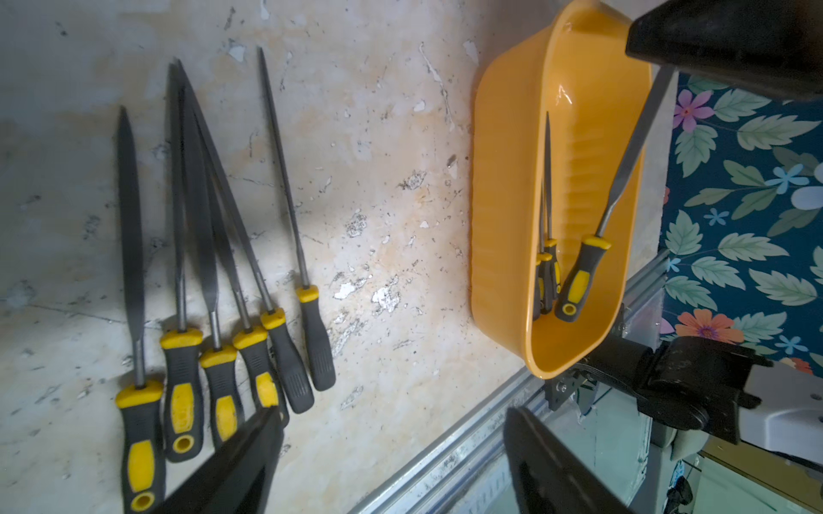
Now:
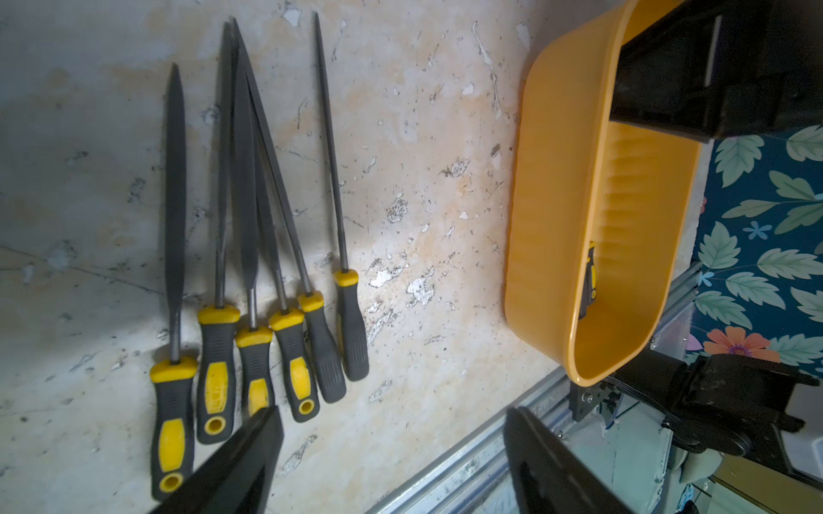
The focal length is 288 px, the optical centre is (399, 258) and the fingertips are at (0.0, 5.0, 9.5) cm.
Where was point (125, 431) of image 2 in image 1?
[95, 456]
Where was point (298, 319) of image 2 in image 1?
[262, 336]
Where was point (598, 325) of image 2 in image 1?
[559, 319]
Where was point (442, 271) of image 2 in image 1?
[406, 278]
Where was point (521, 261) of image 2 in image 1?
[481, 263]
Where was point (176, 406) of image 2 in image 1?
[144, 429]
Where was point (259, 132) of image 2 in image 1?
[210, 163]
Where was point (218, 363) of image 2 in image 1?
[183, 384]
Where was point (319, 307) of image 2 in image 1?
[281, 324]
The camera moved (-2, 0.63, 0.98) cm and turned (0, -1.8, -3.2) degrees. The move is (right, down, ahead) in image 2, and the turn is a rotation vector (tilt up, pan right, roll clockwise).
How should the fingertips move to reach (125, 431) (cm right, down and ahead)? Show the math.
Same point in image 1: (95, 456)
Lens distortion: small
Without the rotation = (95, 456) rotated by (0, 1.8, 3.2) degrees = (103, 433)
Disparity in x = 103 − 125 = -22 px
Pixels from centre = 103 − 399 = -296 px
Depth = (focal length × move right − pixels from centre × move ahead) / disparity = (288 × (-2) − (-296) × 0.98) / (-22) = (-576 − (-290.08)) / (-22) = -285.92 / (-22) = 13.0 cm
Right of the camera ≈ -12.5 cm
Down from the camera ≈ 7.4 cm
From the fingertips = (right, down, depth) − fingertips = (-12.5, 7.4, 13.0) − (0.0, 5.0, 9.5) = (-12.5, 2.4, 3.5) cm
Between the fingers? no
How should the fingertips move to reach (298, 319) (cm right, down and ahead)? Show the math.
Same point in image 1: (262, 336)
Lens distortion: small
Without the rotation = (262, 336) rotated by (0, 1.8, 3.2) degrees = (269, 327)
Disparity in x = 269 − 298 = -29 px
Pixels from centre = 269 − 399 = -130 px
Depth = (focal length × move right − pixels from centre × move ahead) / disparity = (288 × (-2) − (-130) × 0.98) / (-29) = (-576 − (-127.4)) / (-29) = -448.6 / (-29) = 15.5 cm
Right of the camera ≈ -5.4 cm
Down from the camera ≈ 3.1 cm
From the fingertips = (right, down, depth) − fingertips = (-5.4, 3.1, 15.5) − (0.0, 5.0, 9.5) = (-5.4, -1.9, 6.0) cm
Between the fingers? no
